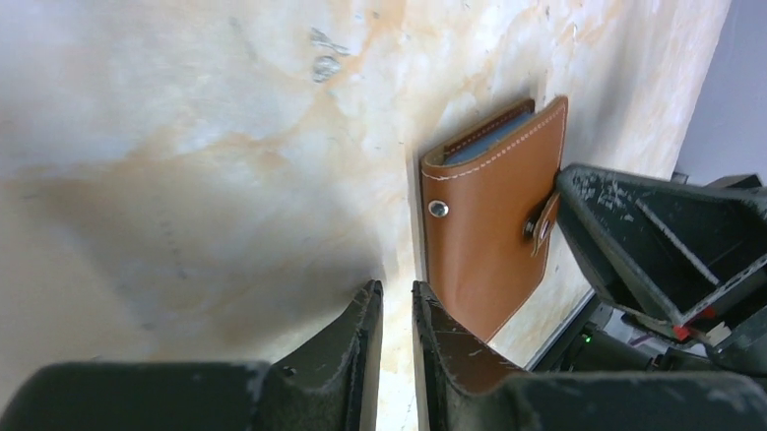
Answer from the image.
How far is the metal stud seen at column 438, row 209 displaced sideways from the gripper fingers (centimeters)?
Right by 1.5 centimeters

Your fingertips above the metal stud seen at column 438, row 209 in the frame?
No

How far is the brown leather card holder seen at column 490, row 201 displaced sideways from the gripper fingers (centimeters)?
Right by 3.5 centimeters

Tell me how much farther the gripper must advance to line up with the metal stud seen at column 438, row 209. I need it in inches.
0.8 inches

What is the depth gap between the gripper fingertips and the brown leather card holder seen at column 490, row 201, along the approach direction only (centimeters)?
2.9 centimeters

